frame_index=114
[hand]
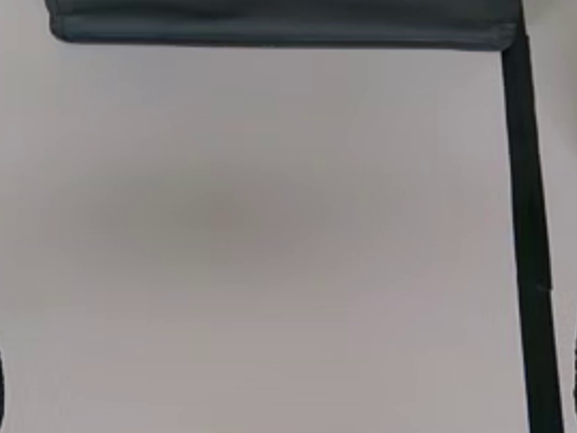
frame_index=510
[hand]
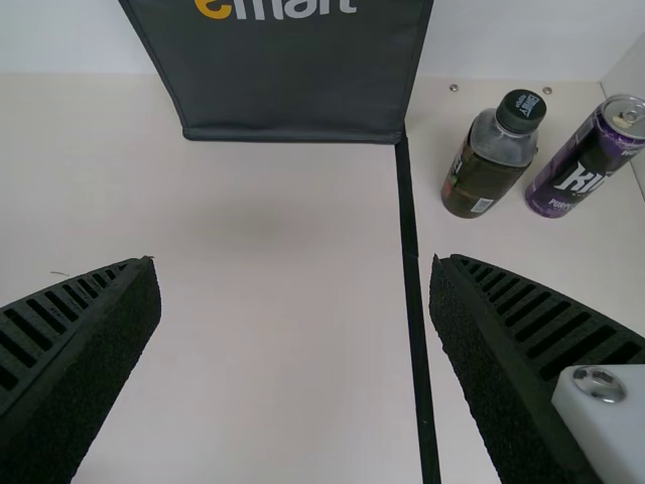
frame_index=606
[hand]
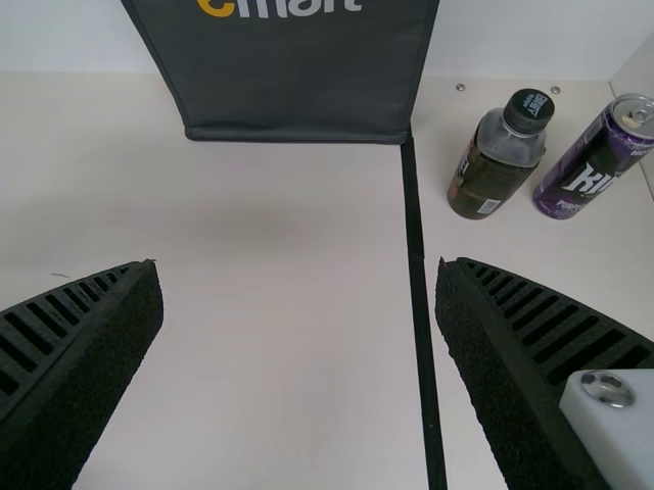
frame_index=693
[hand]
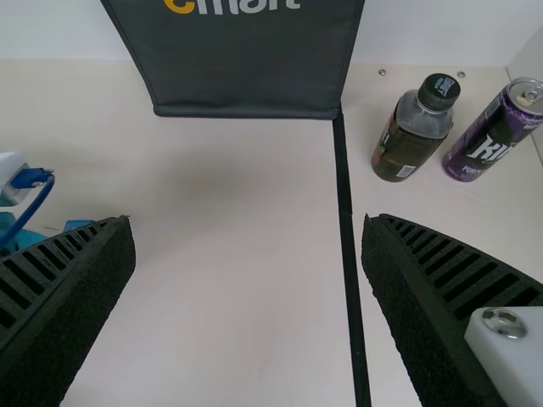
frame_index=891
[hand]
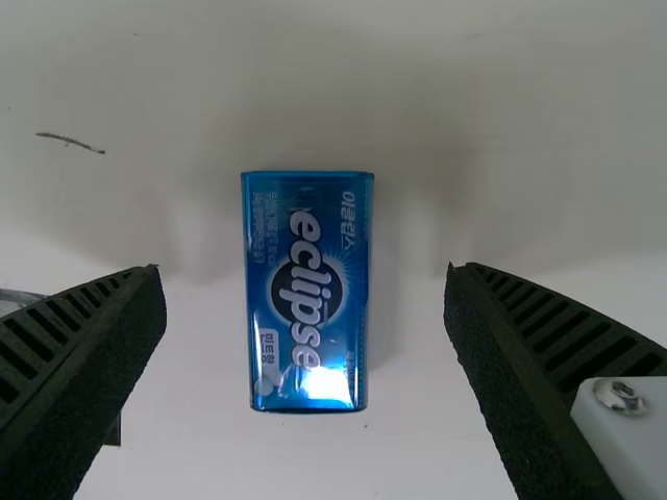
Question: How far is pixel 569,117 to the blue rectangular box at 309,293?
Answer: Roughly 10 cm.

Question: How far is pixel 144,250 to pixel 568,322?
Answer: It comes to 13 cm.

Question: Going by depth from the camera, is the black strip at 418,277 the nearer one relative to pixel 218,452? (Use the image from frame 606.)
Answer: No

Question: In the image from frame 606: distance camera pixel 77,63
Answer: 58 cm from the camera.

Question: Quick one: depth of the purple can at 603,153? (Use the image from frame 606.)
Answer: Roughly 39 cm.

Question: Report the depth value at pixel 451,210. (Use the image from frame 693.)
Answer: Estimated at 48 cm.

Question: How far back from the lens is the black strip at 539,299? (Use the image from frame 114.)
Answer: 46 cm from the camera.

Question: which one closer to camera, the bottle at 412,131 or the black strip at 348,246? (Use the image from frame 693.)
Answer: The bottle is closest.

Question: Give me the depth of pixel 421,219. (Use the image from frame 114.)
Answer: Roughly 49 cm from the viewpoint.

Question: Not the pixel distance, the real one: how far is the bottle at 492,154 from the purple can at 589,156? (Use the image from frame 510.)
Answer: Looks like 10 cm.

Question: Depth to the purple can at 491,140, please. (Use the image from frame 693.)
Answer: 41 cm from the camera.

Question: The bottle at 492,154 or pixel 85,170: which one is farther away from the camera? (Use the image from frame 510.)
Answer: Pixel 85,170 is the more distant one.

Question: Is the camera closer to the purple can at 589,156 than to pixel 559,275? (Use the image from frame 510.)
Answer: Yes

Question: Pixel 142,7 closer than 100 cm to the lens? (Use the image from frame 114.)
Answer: Yes

